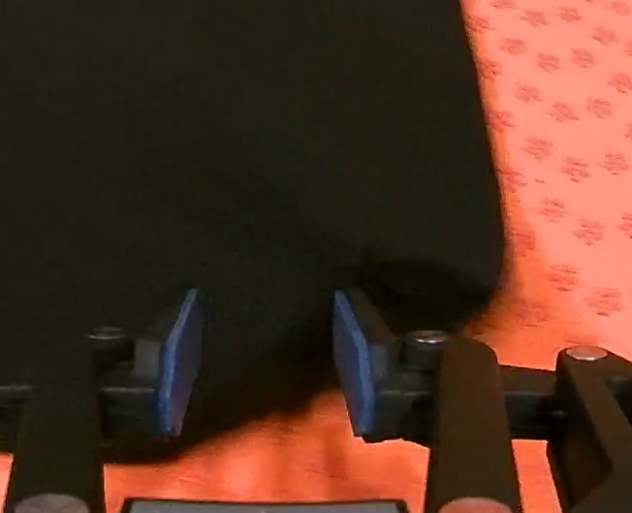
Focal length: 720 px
| camera-to-orange tablecloth near [607, 81] distance | 29.9 cm |
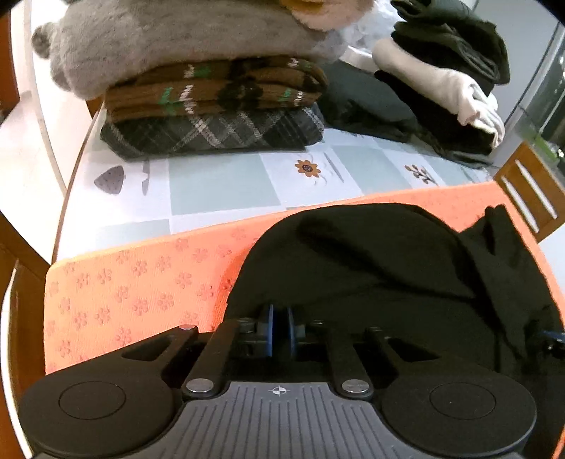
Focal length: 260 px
| camera-to-point [401, 134] distance | 38.0 cm |
